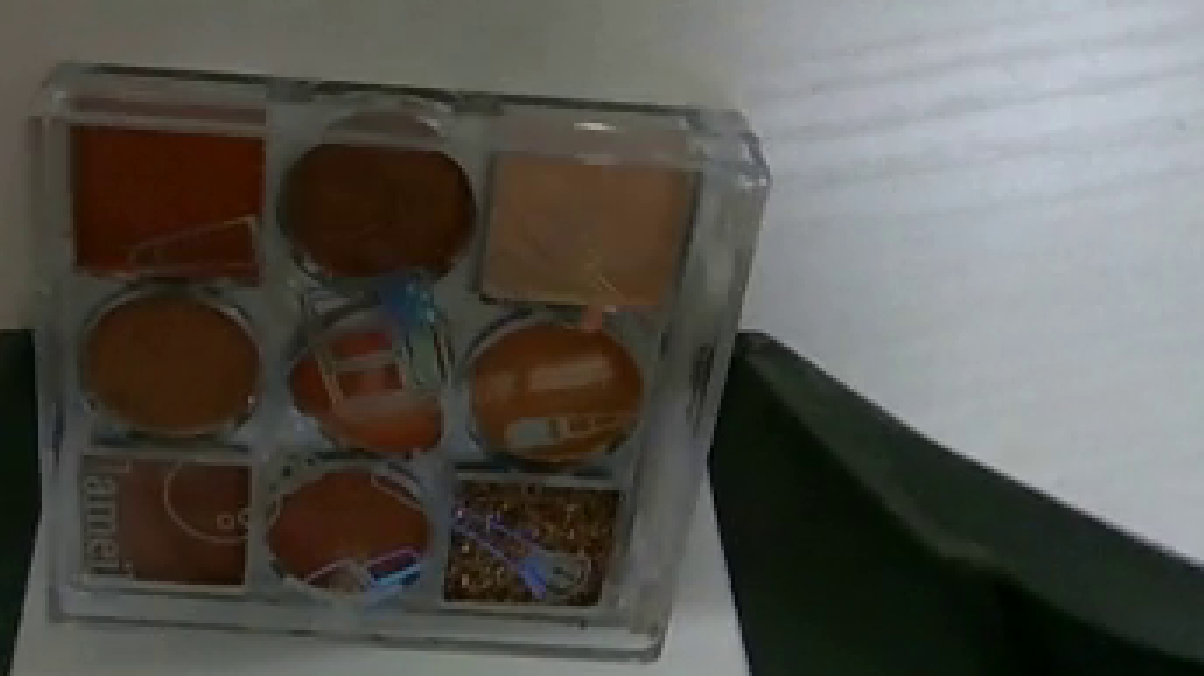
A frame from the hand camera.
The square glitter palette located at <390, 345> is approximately 0.067 metres in width.
